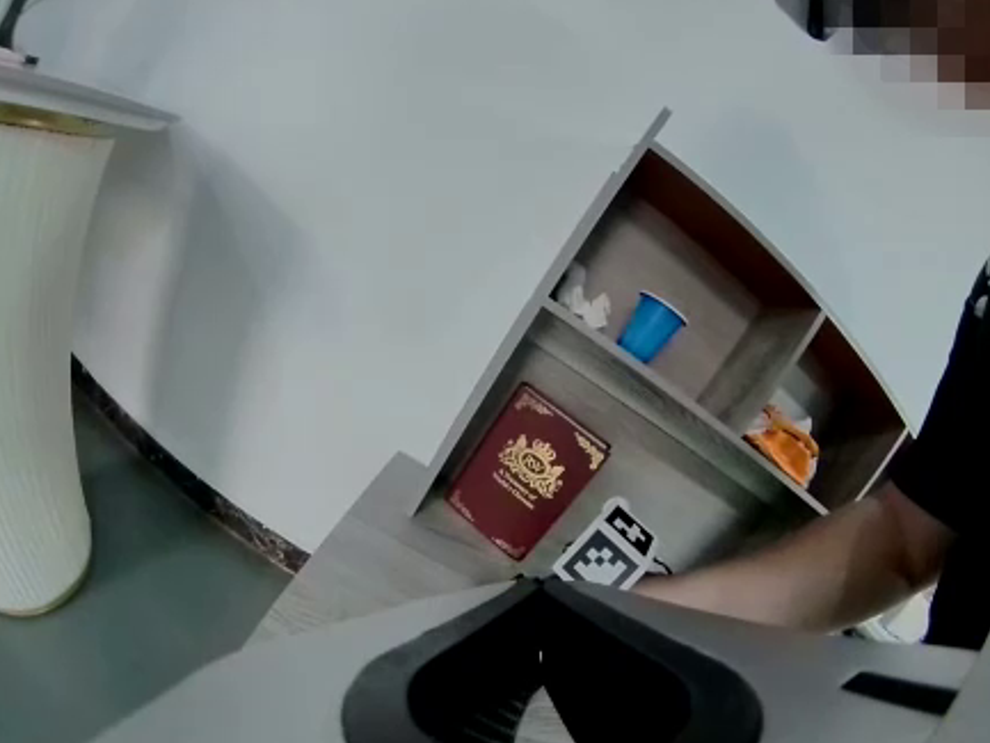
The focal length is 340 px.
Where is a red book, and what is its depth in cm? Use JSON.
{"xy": [531, 472], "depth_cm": 48.7}
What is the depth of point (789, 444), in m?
0.500
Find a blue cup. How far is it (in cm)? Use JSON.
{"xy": [655, 323], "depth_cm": 41.1}
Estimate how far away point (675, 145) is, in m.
0.416
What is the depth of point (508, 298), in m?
0.495
